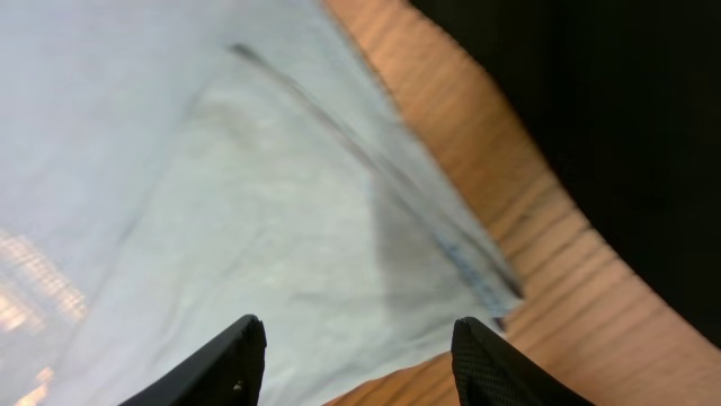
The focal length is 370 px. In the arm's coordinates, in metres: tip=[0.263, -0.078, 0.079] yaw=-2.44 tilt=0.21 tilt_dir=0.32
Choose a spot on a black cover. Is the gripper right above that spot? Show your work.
Black cover: pixel (602, 65)
Going straight down, the gripper lands at: (394, 212)
Offset right in the image: about 0.075 m
Offset up in the image: about 0.067 m
Image right, in the arm's axes = (cos(yaw), sin(yaw)) = (cos(-2.44), sin(-2.44)) = (-0.764, -0.645)
Image up, in the arm's axes = (-sin(yaw), cos(yaw)) = (0.645, -0.764)
Move = offset right * image right + offset up * image up = 0.075 * (-0.764, -0.645) + 0.067 * (0.645, -0.764) = (-0.014, -0.100) m
New position = tip + move = (0.263, -0.078) + (-0.014, -0.100) = (0.249, -0.178) m
Length of the move = sqrt((-0.014)^2 + (-0.100)^2) = 0.101 m
Lined up (within 0.02 m)? 0.101 >= 0.02, so no
